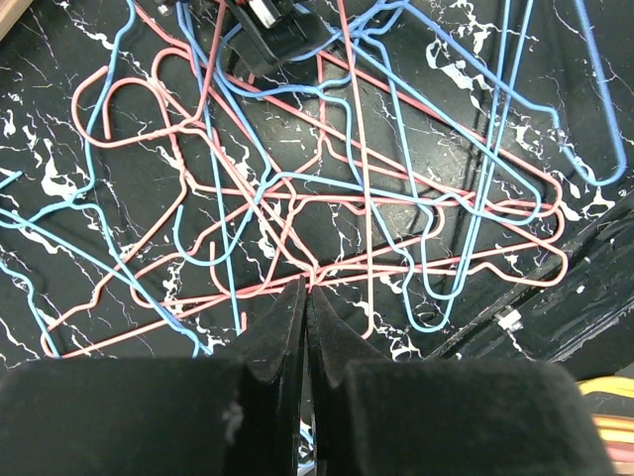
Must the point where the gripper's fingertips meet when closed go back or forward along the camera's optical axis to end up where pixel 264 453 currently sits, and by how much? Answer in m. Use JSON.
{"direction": "back", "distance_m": 0.093}

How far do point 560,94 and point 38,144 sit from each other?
45.1cm

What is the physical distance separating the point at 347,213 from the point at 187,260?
152 millimetres

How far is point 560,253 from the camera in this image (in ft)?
1.152

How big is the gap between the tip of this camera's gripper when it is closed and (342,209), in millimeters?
205

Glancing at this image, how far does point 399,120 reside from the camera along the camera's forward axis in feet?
1.073

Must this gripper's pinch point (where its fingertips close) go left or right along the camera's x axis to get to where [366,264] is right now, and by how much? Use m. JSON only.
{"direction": "right", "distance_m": 0.053}

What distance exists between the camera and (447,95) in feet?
1.064

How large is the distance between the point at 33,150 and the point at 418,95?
33.7 cm

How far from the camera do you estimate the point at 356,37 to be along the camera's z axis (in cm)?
31.4

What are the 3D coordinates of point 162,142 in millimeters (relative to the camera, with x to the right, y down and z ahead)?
(-127, -85, 335)

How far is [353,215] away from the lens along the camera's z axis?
0.347 m

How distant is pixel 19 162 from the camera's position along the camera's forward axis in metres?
0.340

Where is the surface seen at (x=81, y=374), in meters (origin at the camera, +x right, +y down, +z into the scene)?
(-0.019, 0.011, 0.033)

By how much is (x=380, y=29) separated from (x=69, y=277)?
1.162ft

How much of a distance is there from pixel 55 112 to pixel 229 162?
155 millimetres

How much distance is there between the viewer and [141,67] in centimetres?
32.2

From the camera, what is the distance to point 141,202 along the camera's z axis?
0.347m

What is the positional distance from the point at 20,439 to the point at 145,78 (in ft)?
1.152

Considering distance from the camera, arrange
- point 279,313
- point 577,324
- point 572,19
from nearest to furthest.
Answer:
point 279,313
point 572,19
point 577,324

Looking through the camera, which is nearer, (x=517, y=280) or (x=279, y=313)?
(x=279, y=313)

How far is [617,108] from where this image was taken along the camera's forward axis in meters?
0.325

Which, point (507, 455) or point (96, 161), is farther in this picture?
point (96, 161)

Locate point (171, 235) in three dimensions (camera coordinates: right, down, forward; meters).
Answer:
(-0.125, -0.005, 0.353)

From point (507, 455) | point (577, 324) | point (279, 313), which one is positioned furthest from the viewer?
point (577, 324)

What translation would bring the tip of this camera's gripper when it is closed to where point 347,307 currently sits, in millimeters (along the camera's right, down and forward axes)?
(37, 44, 218)

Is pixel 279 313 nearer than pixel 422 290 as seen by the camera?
Yes
